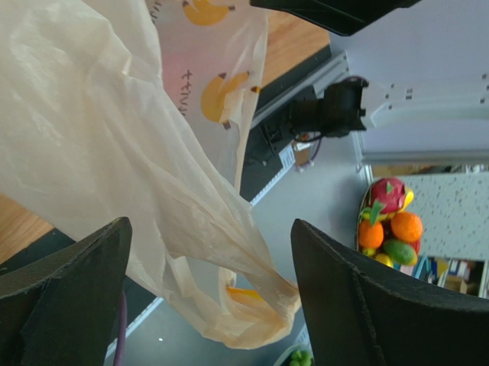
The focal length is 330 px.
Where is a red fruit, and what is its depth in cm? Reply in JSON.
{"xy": [387, 190], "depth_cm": 85.0}
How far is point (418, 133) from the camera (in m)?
0.807
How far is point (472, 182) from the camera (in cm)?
204.3
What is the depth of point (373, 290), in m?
0.076
